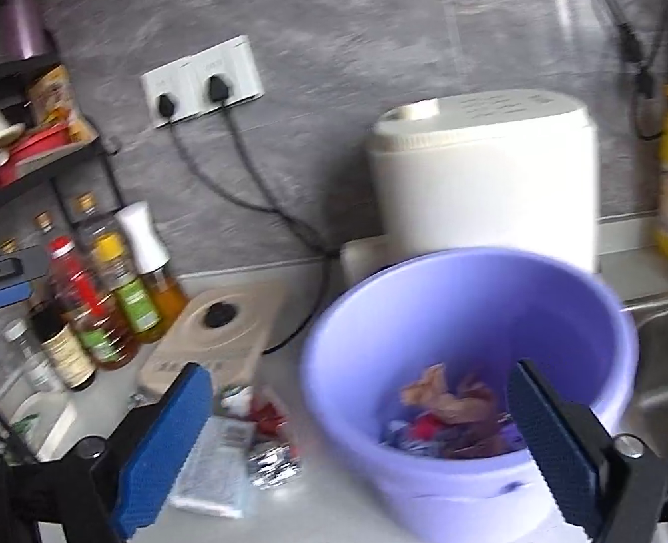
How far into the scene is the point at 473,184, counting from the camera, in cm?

28.4 cm

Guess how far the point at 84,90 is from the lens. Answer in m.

0.533 m

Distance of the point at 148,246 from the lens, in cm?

58.2 cm

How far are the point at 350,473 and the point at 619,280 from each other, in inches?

16.3 in

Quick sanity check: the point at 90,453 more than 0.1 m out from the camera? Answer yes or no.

no

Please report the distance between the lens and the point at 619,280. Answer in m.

0.446 m

